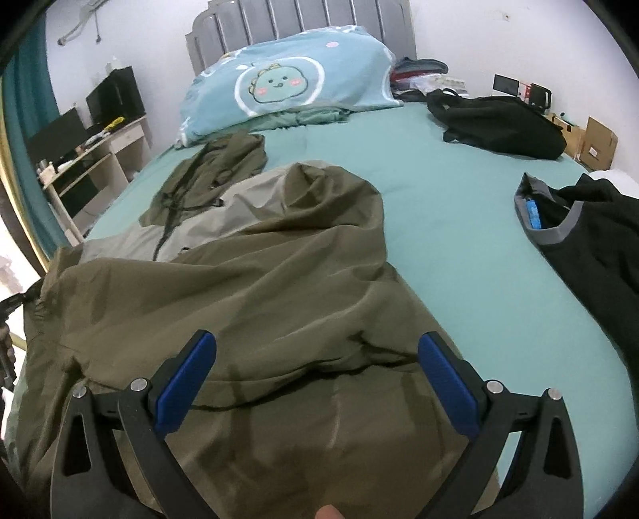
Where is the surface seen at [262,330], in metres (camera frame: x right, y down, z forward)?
(-0.037, 0.043, 0.156)

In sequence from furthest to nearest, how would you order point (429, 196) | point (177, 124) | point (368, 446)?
point (177, 124) → point (429, 196) → point (368, 446)

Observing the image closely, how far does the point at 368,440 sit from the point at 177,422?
0.103 metres

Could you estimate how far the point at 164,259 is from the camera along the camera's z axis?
290mm

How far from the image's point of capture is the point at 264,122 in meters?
0.690

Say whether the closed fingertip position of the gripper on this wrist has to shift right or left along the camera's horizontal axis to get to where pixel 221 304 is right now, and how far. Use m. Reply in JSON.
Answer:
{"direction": "left", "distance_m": 0.070}

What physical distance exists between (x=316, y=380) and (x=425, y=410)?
74mm

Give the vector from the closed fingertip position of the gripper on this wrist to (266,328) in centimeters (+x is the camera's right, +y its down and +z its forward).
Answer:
(-3.6, 0.6, 2.8)

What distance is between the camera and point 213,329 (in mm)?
151

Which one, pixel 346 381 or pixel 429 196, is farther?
pixel 429 196

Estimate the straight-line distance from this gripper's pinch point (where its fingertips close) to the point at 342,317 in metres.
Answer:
0.028

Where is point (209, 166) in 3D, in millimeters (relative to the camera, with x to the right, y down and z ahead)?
(-224, -199, 438)

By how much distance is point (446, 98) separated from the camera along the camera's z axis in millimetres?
585

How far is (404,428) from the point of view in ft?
0.374

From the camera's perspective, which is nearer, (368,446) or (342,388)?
(368,446)

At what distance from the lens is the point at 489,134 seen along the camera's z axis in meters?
0.387

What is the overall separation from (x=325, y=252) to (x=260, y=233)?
96mm

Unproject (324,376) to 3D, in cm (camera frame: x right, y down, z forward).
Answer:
(0.3, 7.4, 15.1)

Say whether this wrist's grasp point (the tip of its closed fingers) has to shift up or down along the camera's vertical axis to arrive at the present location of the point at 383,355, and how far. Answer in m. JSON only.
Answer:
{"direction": "down", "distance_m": 0.021}

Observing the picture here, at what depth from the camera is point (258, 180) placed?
309 mm

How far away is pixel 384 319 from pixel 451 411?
8.7cm

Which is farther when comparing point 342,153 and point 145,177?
point 145,177

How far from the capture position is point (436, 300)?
0.653 feet

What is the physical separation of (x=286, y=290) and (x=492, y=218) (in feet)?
0.902

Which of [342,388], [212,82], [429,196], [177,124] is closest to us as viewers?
[342,388]

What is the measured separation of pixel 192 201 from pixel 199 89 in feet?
2.726

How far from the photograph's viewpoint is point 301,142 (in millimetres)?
537
